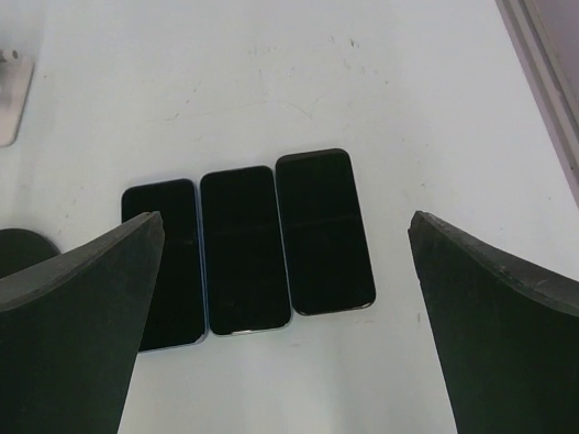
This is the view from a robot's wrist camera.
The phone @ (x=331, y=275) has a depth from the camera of 14.3 in.
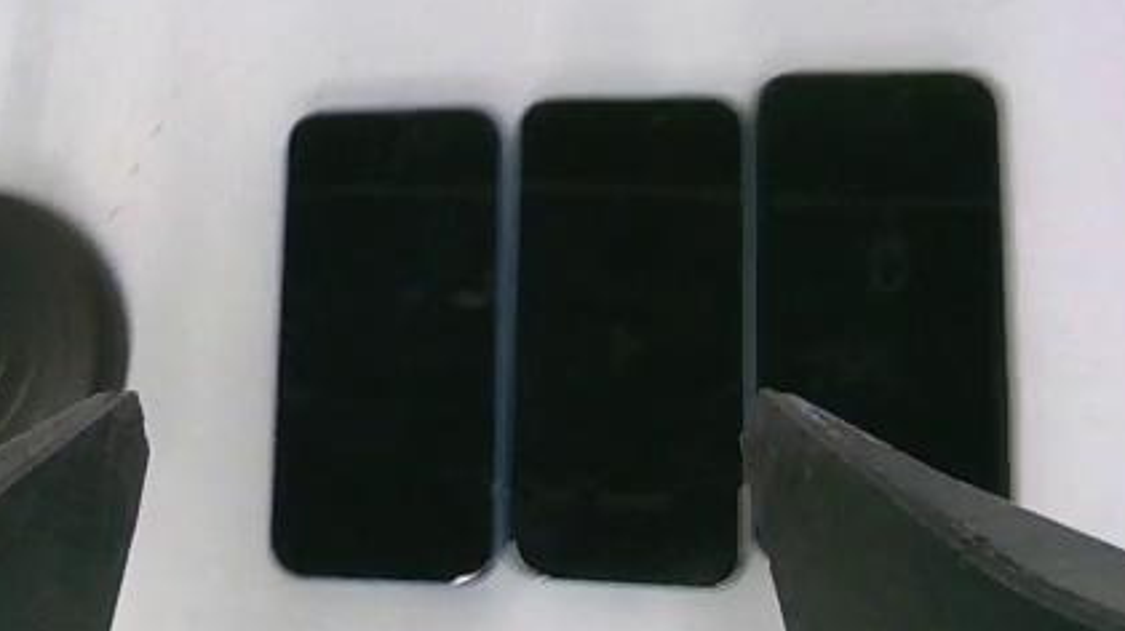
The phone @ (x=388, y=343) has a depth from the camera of 12.6 in.
